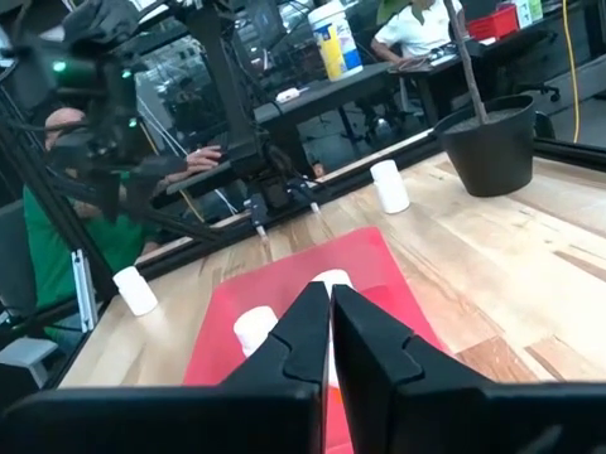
need distance pixel (338, 329) to pixel (558, 235)
(Unit: centimeters)
Answer:
39.9 centimeters
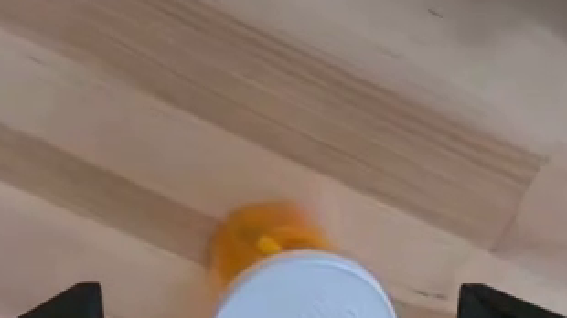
need distance pixel (472, 304) to pixel (308, 88)
(Unit: centimeters)
Answer:
10.6 centimeters
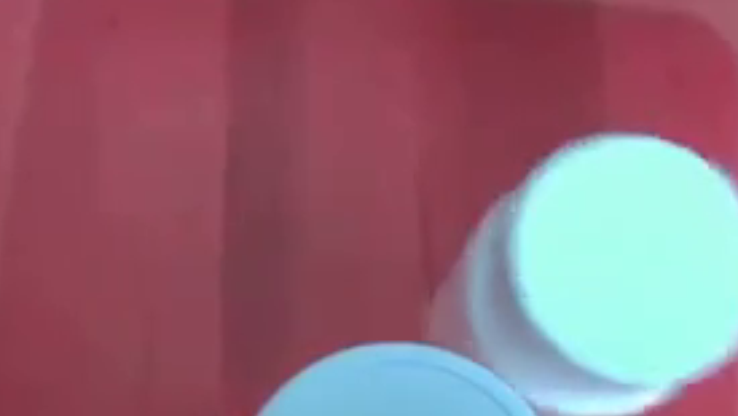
need distance pixel (591, 135) to pixel (114, 264)
(Unit: centimeters)
Answer:
11.4 centimeters
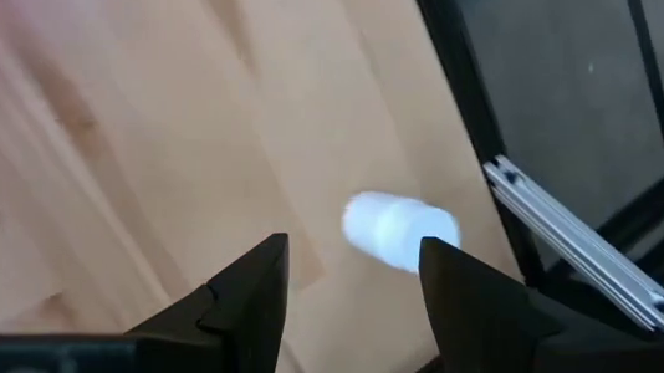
need distance pixel (182, 13) to the bottle @ (402, 230)
(Unit: centimeters)
Answer:
16.6 centimeters
